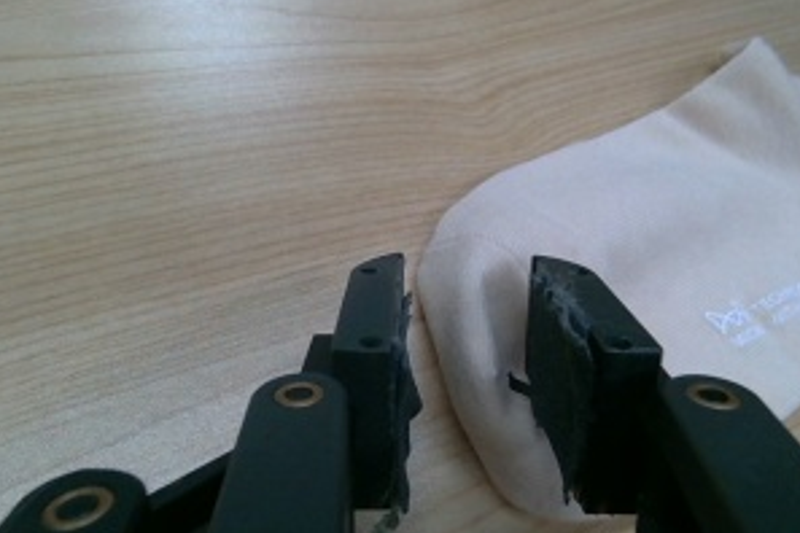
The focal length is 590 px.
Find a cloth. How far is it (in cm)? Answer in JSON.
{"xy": [777, 235], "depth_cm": 14.8}
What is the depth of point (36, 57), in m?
0.13
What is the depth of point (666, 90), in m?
0.17
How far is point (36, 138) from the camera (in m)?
0.12
